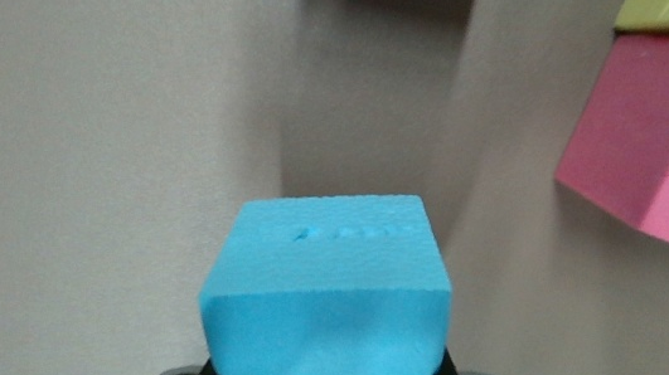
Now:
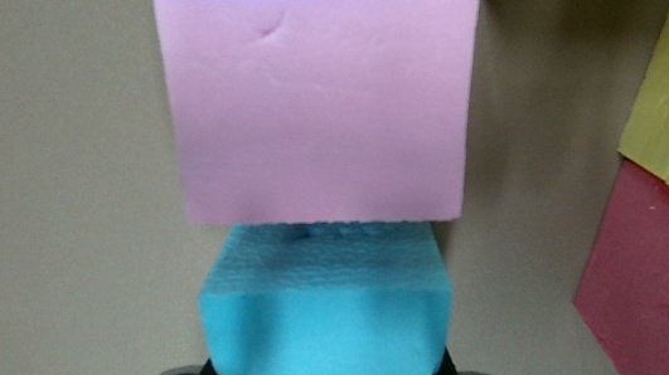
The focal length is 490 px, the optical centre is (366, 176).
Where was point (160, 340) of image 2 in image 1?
[158, 136]
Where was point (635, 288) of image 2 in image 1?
[621, 125]
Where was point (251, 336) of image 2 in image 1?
moved
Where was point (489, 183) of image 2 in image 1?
[502, 31]
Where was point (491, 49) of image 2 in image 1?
out of view
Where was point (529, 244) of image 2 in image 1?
[526, 102]
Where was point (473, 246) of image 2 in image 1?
[477, 93]
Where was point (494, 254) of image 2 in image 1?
[494, 106]
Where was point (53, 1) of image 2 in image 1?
out of view
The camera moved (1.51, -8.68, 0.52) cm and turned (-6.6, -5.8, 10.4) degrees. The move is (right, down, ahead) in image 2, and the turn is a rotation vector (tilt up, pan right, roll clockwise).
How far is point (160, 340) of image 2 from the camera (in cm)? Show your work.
Same point in image 1: (158, 136)
Lens distortion: small
Corrected for the turn = (158, 136) rotated by (6.6, 5.8, -10.4) degrees = (203, 114)
Shift in y = 114 - 340 = -226 px
Pixels from centre = 114 - 176 = -62 px
Depth = (focal length · move down - pixels from centre · move ahead) / shift = (490 · (-8.68) - (-62) · 0.52) / (-226) = (-4253.2 - (-32.24)) / (-226) = -4220.96 / (-226) = 18.7 cm
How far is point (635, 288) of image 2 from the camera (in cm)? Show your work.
Same point in image 1: (621, 125)
Lens distortion: small
Corrected for the turn = (621, 125) rotated by (6.6, 5.8, -10.4) degrees = (675, 8)
Shift in y = 8 - 288 = -280 px
Pixels from centre = 8 - 176 = -168 px
Depth = (focal length · move down - pixels from centre · move ahead) / shift = (490 · (-8.68) - (-168) · 0.52) / (-280) = (-4253.2 - (-87.36)) / (-280) = -4165.84 / (-280) = 14.9 cm
